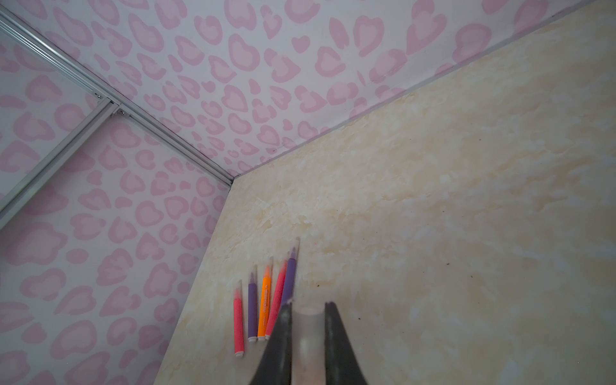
(1) Which one is closer up, the point at 520,183 or the point at 391,147? Answer in a sentence.
Solution: The point at 520,183 is in front.
(2) What depth would a depth sensor at the camera report for the point at 496,39? Tell me briefly.
Solution: Depth: 0.375 meters.
(3) Tell me the distance from the viewpoint to the point at 466,226. Tell me briefly.
Solution: 0.262 meters from the camera.
(4) Determine the distance from the point at 496,39 to the point at 391,147. Tell me briefly.
Solution: Looks like 0.246 meters.
(5) what is distance of the point at 190,28 to the camera
Tell me briefly.
Solution: Looks like 0.454 meters.
(6) Guess how far the point at 441,45 is from the lens. Tell me briefly.
Solution: About 0.400 meters from the camera.
(7) Please compute the straight-line distance between the point at 441,45 and the point at 520,183. Tell me briefly.
Solution: Close to 0.291 meters.
